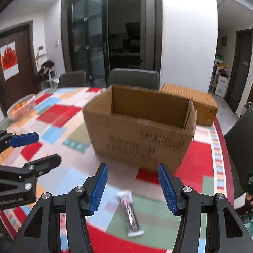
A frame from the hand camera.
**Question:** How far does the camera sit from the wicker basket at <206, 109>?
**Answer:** In camera coordinates, the wicker basket at <206, 109> has a depth of 388 mm.

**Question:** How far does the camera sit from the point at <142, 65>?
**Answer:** In camera coordinates, the point at <142, 65> has a depth of 1513 mm.

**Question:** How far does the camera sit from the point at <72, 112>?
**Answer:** In camera coordinates, the point at <72, 112> has a depth of 541 mm.

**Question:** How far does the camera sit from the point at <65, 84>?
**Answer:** In camera coordinates, the point at <65, 84> has a depth of 929 mm.

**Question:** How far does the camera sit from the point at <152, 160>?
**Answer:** In camera coordinates, the point at <152, 160> has a depth of 251 mm.

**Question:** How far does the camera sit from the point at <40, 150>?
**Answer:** In camera coordinates, the point at <40, 150> has a depth of 354 mm.

